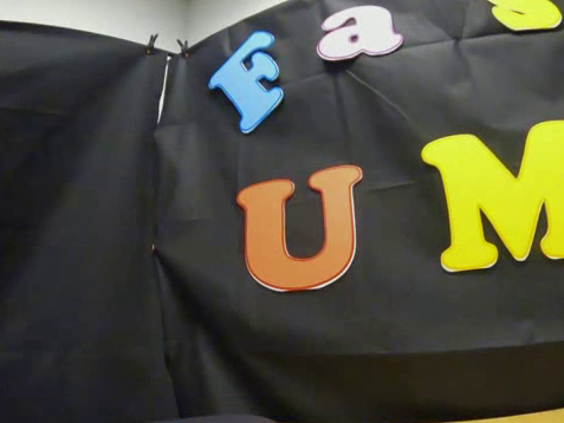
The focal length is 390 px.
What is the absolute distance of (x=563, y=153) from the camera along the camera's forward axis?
54.3 cm

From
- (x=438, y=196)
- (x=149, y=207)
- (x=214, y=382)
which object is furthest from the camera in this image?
(x=149, y=207)

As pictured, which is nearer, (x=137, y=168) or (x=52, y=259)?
(x=52, y=259)

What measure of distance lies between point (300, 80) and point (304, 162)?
0.262m

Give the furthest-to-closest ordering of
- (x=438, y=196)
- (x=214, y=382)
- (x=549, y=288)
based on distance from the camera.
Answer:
(x=214, y=382) > (x=438, y=196) > (x=549, y=288)

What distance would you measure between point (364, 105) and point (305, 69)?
0.226 m

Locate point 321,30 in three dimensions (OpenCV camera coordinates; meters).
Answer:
(0.102, -0.571, 0.919)

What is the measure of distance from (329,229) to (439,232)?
23.3cm

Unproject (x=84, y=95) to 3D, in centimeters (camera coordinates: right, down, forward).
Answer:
(-57.3, -41.9, 96.4)

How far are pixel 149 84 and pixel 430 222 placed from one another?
0.998 metres

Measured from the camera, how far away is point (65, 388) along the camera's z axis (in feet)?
2.333

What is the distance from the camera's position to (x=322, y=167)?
2.761 feet

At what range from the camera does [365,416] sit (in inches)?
25.57

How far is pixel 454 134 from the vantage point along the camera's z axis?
671 millimetres

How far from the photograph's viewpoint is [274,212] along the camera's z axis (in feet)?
2.859

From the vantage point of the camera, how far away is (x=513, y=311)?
0.556 meters

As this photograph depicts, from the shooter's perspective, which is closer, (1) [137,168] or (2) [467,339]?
(2) [467,339]

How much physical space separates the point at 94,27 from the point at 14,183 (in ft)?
3.083

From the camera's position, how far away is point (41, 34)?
87.1 centimetres

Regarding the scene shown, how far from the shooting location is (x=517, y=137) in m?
0.598

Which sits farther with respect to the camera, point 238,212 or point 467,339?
point 238,212

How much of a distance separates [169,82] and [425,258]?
40.05 inches

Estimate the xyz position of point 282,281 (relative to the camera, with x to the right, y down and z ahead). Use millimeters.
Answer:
(0, 173, 802)
